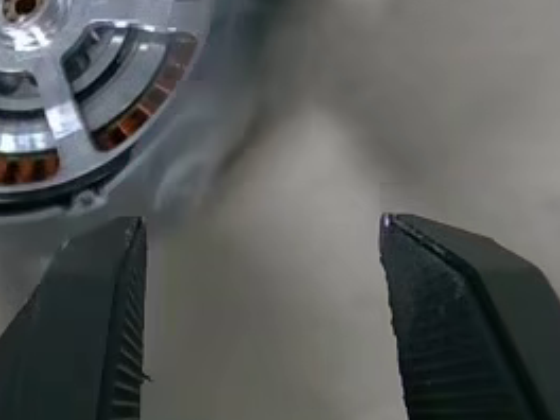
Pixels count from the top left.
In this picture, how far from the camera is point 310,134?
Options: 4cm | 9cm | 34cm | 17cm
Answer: 17cm
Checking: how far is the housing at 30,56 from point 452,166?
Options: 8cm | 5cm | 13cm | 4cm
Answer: 8cm
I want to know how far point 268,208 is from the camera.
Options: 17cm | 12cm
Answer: 17cm
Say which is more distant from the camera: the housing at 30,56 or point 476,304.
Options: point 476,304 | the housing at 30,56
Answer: the housing at 30,56
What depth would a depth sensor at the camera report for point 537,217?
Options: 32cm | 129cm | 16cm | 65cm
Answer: 16cm
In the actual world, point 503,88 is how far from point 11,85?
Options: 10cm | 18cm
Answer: 10cm
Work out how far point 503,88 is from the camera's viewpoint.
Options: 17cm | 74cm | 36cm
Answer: 17cm
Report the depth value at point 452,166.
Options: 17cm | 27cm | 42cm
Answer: 17cm
